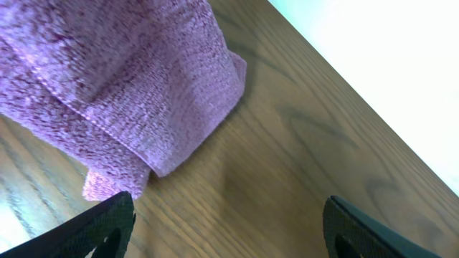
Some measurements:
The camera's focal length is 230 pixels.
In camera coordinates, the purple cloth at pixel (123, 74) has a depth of 112 mm.
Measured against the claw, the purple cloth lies left.
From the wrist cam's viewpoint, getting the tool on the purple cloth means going up.
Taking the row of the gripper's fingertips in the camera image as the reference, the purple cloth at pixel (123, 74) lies above it.
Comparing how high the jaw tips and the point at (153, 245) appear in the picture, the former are higher.
